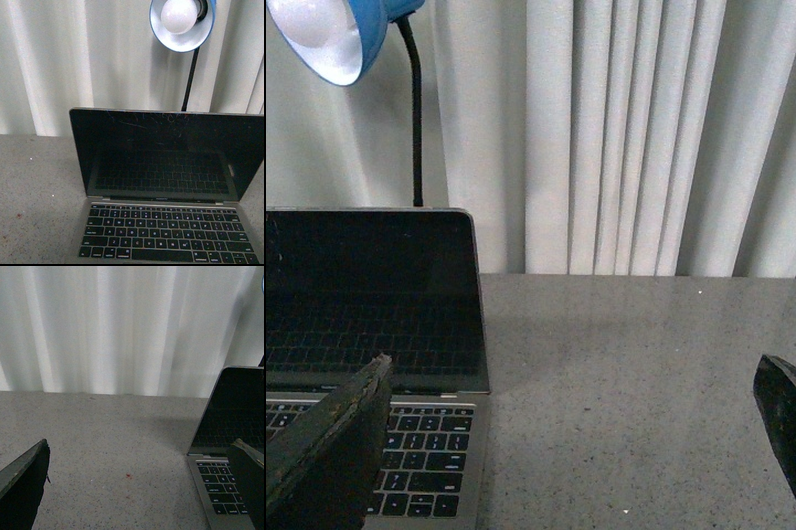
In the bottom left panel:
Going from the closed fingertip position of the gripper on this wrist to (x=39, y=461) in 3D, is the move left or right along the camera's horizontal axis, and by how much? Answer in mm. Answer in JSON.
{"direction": "left", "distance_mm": 41}

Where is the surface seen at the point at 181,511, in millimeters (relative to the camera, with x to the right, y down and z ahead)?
(76, 175, 340)

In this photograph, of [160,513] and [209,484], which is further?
[209,484]

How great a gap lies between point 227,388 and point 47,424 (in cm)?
38.5

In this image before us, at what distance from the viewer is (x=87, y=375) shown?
0.617 meters

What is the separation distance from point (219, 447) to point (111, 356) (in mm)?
338

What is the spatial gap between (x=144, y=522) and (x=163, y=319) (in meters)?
0.427

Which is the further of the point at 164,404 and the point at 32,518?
the point at 164,404

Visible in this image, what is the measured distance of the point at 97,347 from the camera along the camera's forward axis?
21.88 inches

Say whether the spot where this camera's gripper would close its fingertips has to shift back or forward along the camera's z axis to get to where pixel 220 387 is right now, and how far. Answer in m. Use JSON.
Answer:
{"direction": "forward", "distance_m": 0.232}

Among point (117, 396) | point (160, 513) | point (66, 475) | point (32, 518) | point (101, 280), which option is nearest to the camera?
point (32, 518)

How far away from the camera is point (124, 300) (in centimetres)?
51.5

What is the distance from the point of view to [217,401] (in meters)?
0.350

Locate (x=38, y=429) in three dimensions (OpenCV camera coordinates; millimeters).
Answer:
(-210, 71, 480)

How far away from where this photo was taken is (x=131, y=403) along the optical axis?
1.992 feet

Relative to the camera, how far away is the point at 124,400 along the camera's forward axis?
617 millimetres

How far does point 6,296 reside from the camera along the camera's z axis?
50.4cm

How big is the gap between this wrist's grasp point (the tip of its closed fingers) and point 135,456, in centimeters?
34.6

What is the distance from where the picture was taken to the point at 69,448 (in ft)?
1.433

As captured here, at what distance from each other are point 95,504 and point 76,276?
18.43 inches

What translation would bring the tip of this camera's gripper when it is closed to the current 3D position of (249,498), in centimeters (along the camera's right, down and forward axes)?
(4.2, 2.0, -1.3)

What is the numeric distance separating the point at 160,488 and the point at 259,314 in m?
0.482

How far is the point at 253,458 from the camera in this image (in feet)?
0.282

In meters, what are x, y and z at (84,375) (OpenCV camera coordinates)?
(-0.134, -0.065, 0.619)

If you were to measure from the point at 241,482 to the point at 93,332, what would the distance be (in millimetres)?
509

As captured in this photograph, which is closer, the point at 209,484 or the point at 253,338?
the point at 209,484

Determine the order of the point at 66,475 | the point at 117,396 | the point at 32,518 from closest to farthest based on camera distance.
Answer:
the point at 32,518 < the point at 66,475 < the point at 117,396
